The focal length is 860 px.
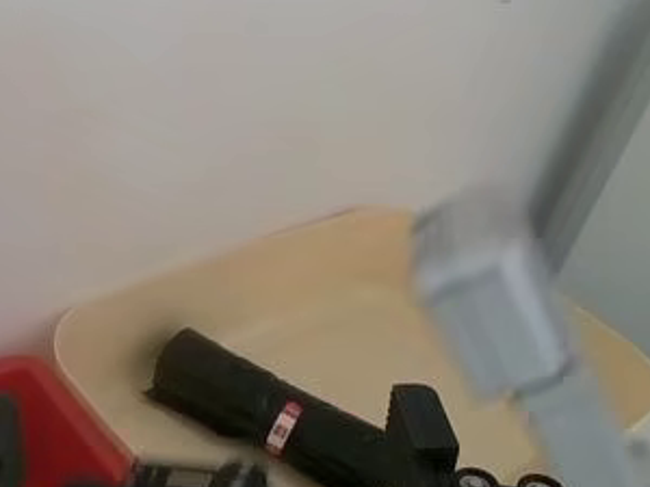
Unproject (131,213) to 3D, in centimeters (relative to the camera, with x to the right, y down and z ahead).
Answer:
(-11.3, -1.8, 49.2)

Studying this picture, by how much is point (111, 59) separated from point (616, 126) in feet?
2.04

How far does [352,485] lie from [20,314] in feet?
0.75

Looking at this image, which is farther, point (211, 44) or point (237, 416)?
point (237, 416)

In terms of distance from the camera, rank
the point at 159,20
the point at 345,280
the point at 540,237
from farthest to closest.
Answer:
the point at 540,237
the point at 345,280
the point at 159,20

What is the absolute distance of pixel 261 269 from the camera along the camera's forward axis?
0.62m

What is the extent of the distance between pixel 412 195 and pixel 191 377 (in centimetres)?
29.1

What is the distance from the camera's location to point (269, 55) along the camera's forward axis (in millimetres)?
507

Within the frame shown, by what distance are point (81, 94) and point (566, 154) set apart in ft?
2.13

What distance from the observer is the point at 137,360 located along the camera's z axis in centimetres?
55.7

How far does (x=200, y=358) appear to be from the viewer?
0.54m

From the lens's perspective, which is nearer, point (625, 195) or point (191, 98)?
point (191, 98)

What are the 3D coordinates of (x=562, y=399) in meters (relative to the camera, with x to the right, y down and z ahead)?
(0.059, 0.040, 0.224)

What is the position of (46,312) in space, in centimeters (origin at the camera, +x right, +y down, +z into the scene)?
(-16.1, 3.9, 47.8)

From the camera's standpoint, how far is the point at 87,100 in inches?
16.60

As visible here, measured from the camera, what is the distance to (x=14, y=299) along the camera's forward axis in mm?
452

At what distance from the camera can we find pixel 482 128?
0.77 metres

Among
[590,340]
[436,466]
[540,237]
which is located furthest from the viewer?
[540,237]

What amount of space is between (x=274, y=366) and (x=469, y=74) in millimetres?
270

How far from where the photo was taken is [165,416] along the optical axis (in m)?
0.56

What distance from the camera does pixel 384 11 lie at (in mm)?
569

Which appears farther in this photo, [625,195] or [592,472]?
[625,195]

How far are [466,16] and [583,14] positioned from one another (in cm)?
18.5
